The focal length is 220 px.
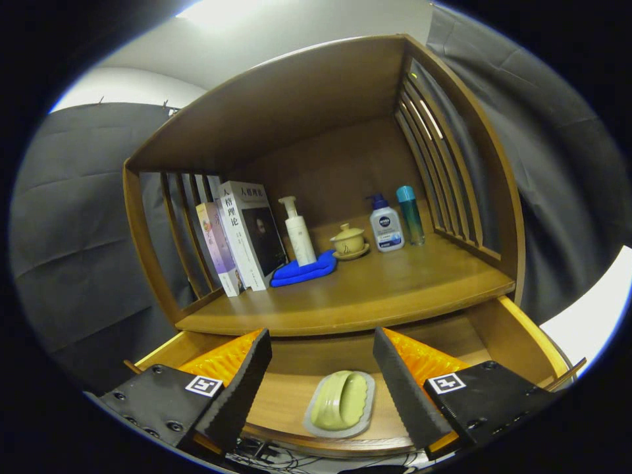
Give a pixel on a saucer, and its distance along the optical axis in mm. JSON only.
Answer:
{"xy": [353, 256], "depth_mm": 461}

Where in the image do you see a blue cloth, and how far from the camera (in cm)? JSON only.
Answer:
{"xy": [303, 269], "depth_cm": 42.2}

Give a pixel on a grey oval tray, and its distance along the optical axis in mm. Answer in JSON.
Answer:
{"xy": [370, 396], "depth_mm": 171}

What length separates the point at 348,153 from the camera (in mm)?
512

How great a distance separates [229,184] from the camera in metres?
0.412

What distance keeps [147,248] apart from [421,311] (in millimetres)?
445

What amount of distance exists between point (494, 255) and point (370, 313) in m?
0.175

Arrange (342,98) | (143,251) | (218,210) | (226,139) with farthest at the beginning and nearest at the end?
(218,210) > (226,139) > (342,98) > (143,251)

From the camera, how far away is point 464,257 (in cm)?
27.2

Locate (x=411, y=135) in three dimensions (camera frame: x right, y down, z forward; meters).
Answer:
(0.215, -0.271, 0.412)

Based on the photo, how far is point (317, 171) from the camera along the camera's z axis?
541mm

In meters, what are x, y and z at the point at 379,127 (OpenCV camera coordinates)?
(0.160, -0.328, 0.475)

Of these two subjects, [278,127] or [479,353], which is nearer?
[479,353]

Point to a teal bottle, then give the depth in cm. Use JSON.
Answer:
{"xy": [410, 214], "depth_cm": 41.1}

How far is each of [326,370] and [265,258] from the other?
0.980ft

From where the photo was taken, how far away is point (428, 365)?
7.8cm

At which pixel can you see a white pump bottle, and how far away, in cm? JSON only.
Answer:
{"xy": [298, 232], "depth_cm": 47.3}

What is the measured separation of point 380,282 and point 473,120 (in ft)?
0.891

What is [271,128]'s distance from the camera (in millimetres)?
407

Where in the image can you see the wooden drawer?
(517, 342)

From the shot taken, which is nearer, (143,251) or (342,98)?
(143,251)

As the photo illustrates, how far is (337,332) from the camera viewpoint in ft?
0.702

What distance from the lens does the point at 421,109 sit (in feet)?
0.879
